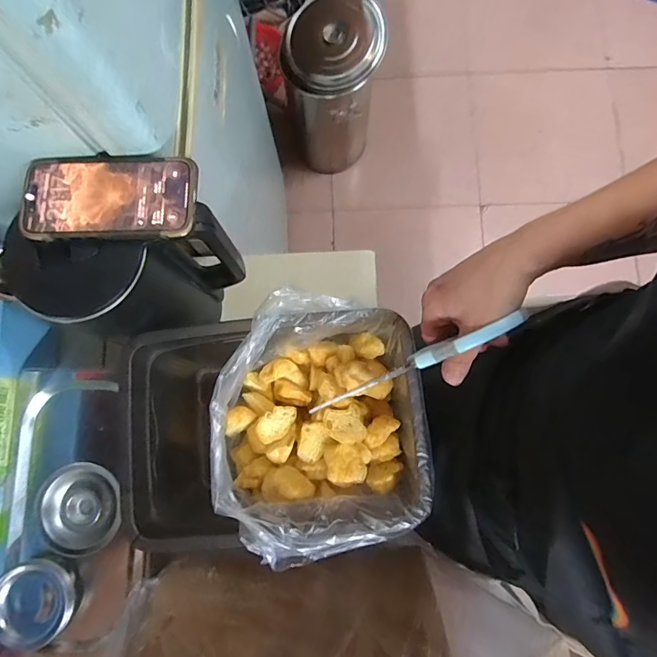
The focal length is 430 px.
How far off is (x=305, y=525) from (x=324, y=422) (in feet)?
0.338

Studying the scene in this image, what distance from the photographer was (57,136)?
0.372 meters

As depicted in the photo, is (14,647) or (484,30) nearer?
(14,647)

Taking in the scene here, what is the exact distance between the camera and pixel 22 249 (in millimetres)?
395

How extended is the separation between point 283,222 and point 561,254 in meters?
1.190

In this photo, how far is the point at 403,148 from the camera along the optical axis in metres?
1.473

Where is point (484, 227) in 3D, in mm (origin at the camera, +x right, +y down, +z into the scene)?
(539, -347, 1492)

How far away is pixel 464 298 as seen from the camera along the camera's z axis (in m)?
0.371

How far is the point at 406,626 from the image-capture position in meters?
0.396

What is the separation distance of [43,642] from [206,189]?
111.6 cm

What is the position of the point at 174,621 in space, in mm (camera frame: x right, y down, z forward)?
(-153, 292, 428)

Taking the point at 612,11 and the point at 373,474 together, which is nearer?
the point at 373,474

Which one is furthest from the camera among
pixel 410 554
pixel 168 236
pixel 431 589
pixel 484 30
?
pixel 484 30

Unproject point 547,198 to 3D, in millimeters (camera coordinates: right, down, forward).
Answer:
(735, -437, 1459)

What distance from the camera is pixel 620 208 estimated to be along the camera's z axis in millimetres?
345

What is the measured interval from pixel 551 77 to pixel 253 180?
1.080 metres

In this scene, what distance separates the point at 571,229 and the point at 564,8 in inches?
69.53

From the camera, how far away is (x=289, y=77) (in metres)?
1.136

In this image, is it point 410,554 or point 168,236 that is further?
point 410,554

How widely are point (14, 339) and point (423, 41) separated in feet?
5.547

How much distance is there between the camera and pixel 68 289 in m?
0.391

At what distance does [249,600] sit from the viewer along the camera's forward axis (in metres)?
0.437

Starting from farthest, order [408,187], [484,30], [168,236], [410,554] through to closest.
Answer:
[484,30] → [408,187] → [410,554] → [168,236]
